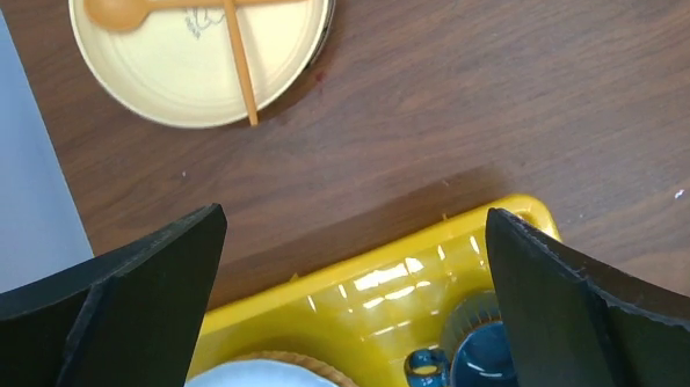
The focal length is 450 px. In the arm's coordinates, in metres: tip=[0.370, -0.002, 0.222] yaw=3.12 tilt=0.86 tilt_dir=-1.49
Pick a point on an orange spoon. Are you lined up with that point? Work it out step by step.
Orange spoon: at (116, 2)
Where the gripper would land if lowered vertically: (394, 177)
Error right in the image ≈ -0.216 m
Error up in the image ≈ 0.134 m
Image right, in the arm's axes = (cos(yaw), sin(yaw)) = (cos(3.12), sin(3.12)) = (-1.000, 0.022)
Image up, in the arm's axes = (-sin(yaw), cos(yaw)) = (-0.022, -1.000)
Move = error right × image right + error up × image up = -0.216 × (-1.000, 0.022) + 0.134 × (-0.022, -1.000) = (0.213, -0.139) m
Target = tip + move = (0.370, -0.002) + (0.213, -0.139) = (0.583, -0.141) m
Length of the move = √(0.213² + (-0.139)²) = 0.254 m
Lined up (within 0.02 m)? 0.254 ≥ 0.02, so no
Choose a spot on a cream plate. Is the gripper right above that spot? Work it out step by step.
Cream plate: at (151, 80)
Where the gripper would land if lowered vertically: (394, 177)
Error right in the image ≈ -0.194 m
Error up in the image ≈ 0.075 m
Image right, in the arm's axes = (cos(yaw), sin(yaw)) = (cos(3.12), sin(3.12)) = (-1.000, 0.022)
Image up, in the arm's axes = (-sin(yaw), cos(yaw)) = (-0.022, -1.000)
Move = error right × image right + error up × image up = -0.194 × (-1.000, 0.022) + 0.075 × (-0.022, -1.000) = (0.192, -0.079) m
Target = tip + move = (0.370, -0.002) + (0.192, -0.079) = (0.562, -0.081) m
Length of the move = √(0.192² + (-0.079)²) = 0.208 m
Lined up (within 0.02 m)? 0.208 ≥ 0.02, so no
